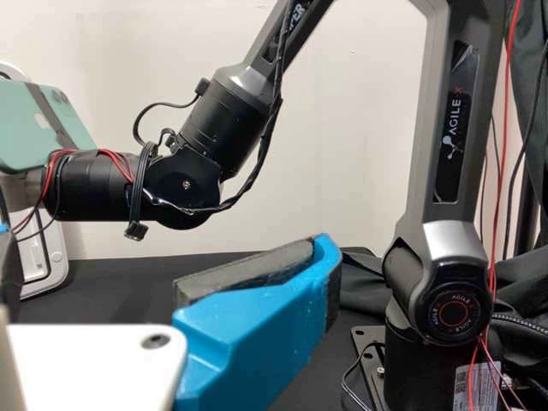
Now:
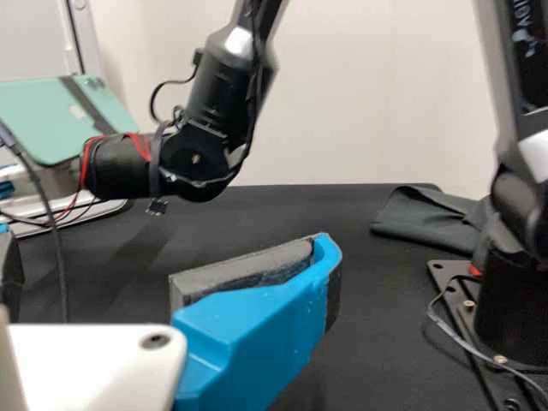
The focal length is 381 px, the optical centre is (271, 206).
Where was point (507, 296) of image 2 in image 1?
[402, 366]
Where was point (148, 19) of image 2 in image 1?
[95, 103]
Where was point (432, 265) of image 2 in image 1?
[355, 332]
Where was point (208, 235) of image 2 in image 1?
[148, 310]
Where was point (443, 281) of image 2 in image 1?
[361, 348]
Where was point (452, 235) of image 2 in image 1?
[375, 300]
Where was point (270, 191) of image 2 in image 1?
[214, 259]
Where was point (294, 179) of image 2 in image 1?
[238, 246]
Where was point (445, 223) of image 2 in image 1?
[372, 287]
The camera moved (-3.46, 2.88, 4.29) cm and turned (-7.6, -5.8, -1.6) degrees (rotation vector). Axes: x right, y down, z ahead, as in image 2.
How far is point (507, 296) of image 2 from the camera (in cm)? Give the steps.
Match in image 1: (402, 366)
Lens distortion: too large to triangulate
Estimated depth ≈ 29.2 cm
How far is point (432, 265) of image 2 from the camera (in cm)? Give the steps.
Match in image 1: (355, 332)
Lens distortion: small
Corrected for the turn = (355, 332) rotated by (7.6, 5.8, 1.6) degrees = (390, 283)
Shift in x = 390 − 432 = -42 px
Pixels from centre = 390 − 271 = 119 px
Depth = (focal length × move right − pixels from centre × move ahead) ÷ shift = (381 × (-3.46) − 119 × 4.29) ÷ (-42) = (-1318.26 − 510.51) ÷ (-42) = -1828.77 ÷ (-42) = 43.5 cm
